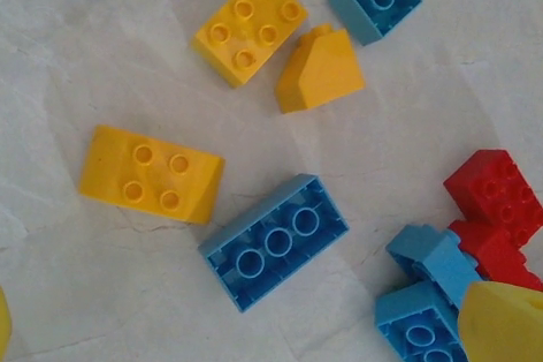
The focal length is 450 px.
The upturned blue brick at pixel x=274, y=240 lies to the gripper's right.
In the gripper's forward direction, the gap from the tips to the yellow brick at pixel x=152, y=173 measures 10.1 centimeters.
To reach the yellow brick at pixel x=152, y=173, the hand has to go left.
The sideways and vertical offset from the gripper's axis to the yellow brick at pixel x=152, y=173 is 3.4 centimeters left and 2.8 centimeters down.
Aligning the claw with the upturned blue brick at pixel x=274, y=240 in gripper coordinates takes 2.0 centimeters right and 6.5 centimeters down.
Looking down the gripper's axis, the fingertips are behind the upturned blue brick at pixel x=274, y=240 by 10.1 centimeters.
